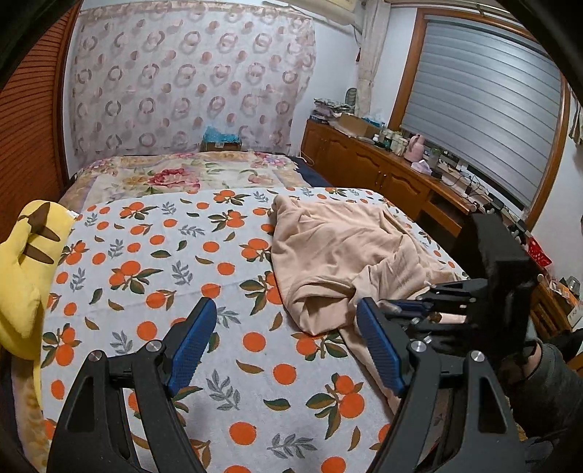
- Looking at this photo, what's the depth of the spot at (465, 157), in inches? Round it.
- 48 inches
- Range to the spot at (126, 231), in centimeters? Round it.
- 25 centimeters
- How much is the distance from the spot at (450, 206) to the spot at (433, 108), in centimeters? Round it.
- 94 centimeters
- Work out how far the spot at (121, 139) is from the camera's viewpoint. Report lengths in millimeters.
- 1384 millimeters
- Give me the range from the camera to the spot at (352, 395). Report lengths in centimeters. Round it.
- 17 centimeters
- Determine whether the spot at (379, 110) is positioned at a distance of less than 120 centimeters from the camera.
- Nope
